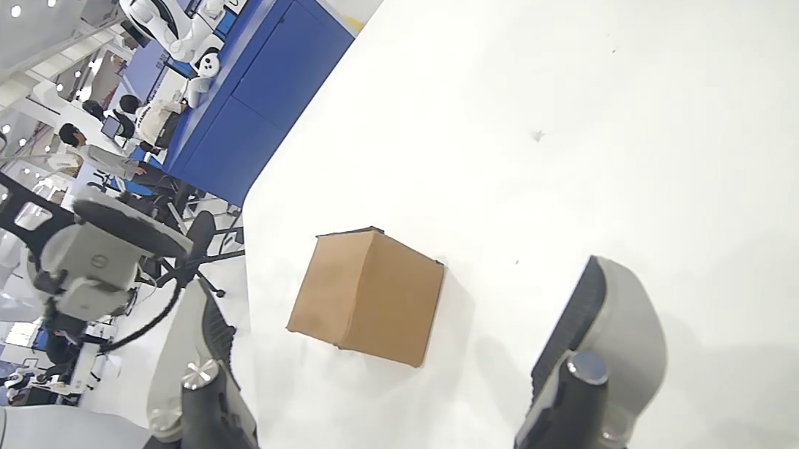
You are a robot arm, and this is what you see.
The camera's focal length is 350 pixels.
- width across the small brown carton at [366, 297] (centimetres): 10.5
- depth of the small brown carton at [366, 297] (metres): 0.237
